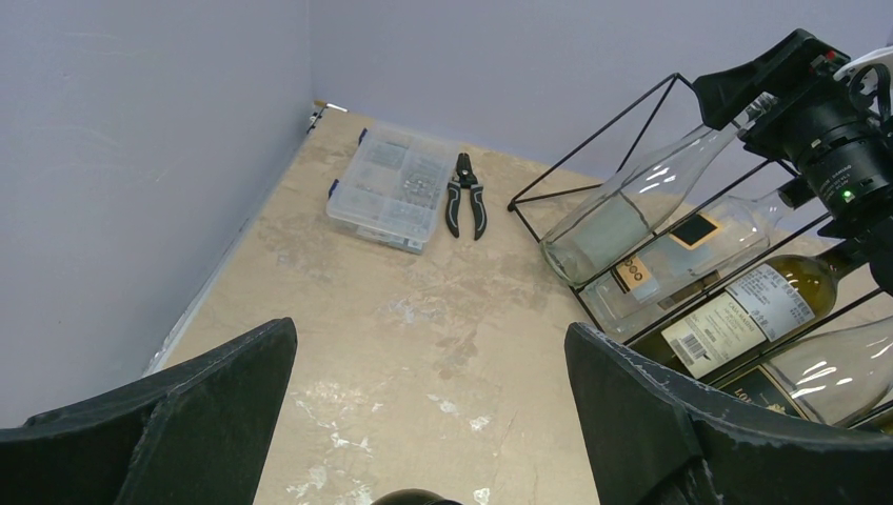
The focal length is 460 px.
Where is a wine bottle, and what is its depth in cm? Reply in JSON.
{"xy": [742, 321], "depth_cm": 44.6}
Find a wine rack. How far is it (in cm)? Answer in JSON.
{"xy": [711, 289], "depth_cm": 48.9}
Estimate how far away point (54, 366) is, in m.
0.362
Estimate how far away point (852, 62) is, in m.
0.364
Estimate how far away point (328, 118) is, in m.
0.735
